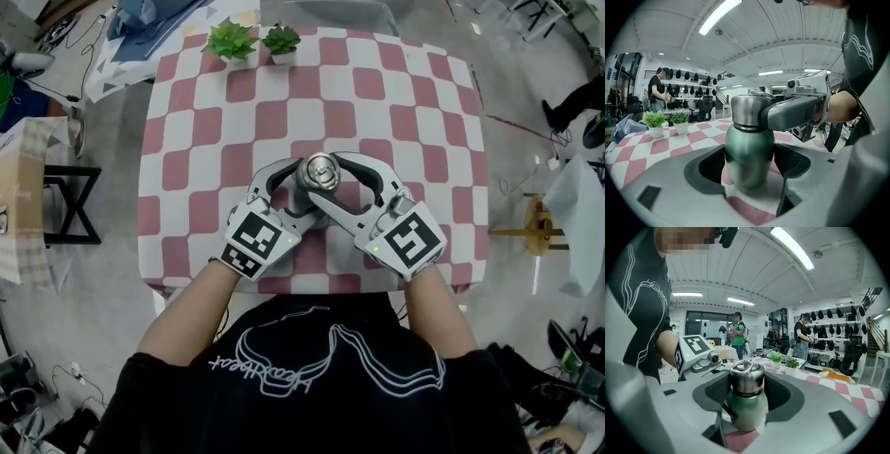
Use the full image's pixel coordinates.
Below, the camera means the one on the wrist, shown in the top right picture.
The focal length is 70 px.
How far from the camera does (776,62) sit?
2.43 metres

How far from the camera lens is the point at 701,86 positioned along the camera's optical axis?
1817 millimetres

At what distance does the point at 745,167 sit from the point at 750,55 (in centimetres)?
287.6

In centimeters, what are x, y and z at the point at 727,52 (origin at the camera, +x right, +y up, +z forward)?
(-80.1, 232.1, 204.4)

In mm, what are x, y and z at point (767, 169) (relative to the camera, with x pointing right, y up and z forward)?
(28, -88, 82)

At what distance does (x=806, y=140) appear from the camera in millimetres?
109

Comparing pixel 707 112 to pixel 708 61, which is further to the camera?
pixel 708 61

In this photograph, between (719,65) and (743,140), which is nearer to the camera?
(743,140)

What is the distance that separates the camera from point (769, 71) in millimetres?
3420

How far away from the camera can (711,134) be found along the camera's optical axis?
9.32 inches

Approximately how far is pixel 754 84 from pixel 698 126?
5.07 m

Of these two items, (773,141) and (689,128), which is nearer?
(773,141)

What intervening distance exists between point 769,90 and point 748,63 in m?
2.73

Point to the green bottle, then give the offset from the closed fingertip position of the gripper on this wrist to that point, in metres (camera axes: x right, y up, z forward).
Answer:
(747,151), offset (-0.009, 0.007, -0.036)

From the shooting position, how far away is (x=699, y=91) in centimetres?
177.2

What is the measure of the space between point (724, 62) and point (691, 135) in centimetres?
363.5

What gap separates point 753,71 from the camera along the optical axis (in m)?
3.60

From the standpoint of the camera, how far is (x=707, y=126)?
1.032 ft
